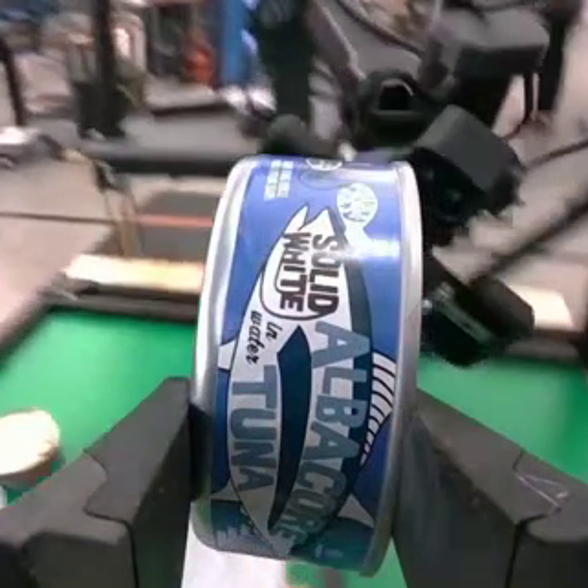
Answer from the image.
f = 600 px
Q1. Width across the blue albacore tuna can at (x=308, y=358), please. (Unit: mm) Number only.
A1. 33

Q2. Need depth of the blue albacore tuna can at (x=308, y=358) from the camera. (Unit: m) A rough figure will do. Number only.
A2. 0.09

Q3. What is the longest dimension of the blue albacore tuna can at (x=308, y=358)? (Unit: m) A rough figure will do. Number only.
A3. 0.07

